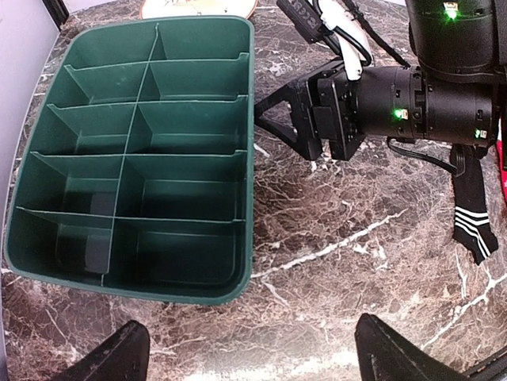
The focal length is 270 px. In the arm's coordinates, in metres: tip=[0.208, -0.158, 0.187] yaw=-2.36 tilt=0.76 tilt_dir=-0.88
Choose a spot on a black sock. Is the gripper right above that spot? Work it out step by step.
Black sock: pixel (472, 229)
Where the gripper would land: (238, 302)
Gap right in the picture: about 0.330 m
Gap up in the picture: about 0.060 m
Picture right, in the arm's axes = (cos(yaw), sin(yaw)) = (cos(-2.36), sin(-2.36)) = (-0.710, -0.704)
Picture up, in the arm's axes = (-sin(yaw), cos(yaw)) = (0.704, -0.710)
Move = gap right * picture right + gap up * picture up = 0.330 * (-0.710, -0.704) + 0.060 * (0.704, -0.710) = (-0.192, -0.275) m
New position = tip + move = (0.208, -0.158) + (-0.192, -0.275) = (0.016, -0.433) m
Length of the move = sqrt((-0.192)^2 + (-0.275)^2) = 0.335 m
Lined up (within 0.02 m)? 0.335 >= 0.02, so no
